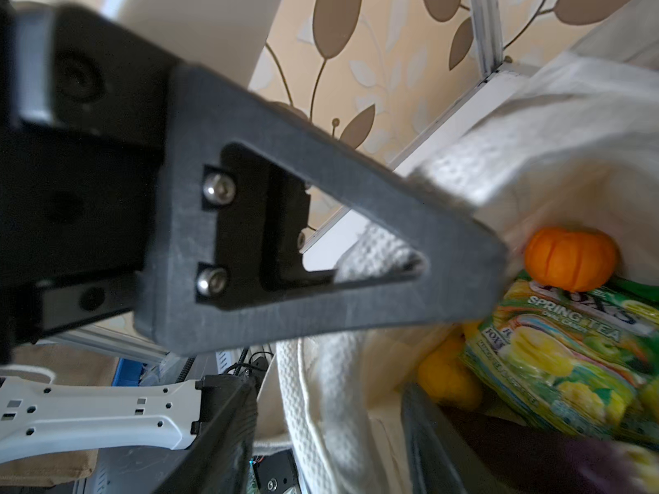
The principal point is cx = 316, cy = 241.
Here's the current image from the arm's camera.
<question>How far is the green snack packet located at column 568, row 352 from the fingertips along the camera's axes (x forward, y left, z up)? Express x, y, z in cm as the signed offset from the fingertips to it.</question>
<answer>(15.2, -21.2, -4.3)</answer>
